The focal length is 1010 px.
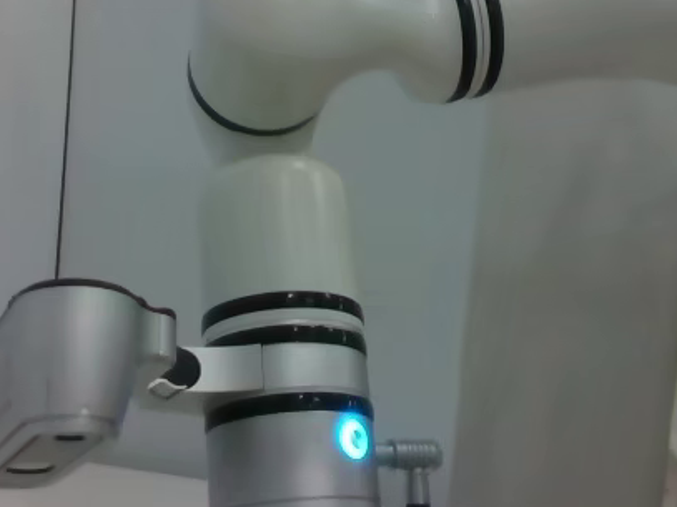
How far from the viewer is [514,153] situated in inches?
69.15

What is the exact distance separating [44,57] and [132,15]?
0.096 meters

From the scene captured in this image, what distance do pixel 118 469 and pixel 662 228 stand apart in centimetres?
123.9

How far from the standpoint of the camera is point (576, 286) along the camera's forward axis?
1.847 metres

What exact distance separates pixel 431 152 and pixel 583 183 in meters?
0.917

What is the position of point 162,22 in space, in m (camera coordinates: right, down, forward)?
(-0.169, -0.223, 0.967)

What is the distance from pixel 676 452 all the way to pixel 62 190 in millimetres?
1399

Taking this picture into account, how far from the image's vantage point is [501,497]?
1.905 meters

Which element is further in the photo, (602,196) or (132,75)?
(602,196)

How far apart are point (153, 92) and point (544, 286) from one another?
103.8cm

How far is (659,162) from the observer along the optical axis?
1.840 m

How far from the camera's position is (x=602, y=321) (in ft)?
6.174

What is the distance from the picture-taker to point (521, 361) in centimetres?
184.8

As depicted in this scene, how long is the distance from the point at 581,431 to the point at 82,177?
123.8 cm

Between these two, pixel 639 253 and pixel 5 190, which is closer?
pixel 5 190

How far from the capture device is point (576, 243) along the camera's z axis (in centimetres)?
182.8

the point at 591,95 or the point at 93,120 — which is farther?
the point at 591,95

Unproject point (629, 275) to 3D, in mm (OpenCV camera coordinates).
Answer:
(530, 39, 1878)

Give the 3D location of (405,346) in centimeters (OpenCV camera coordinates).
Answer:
(6.4, 8.9, 97.2)

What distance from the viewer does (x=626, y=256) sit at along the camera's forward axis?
73.50 inches

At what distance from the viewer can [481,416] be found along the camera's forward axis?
1850 mm
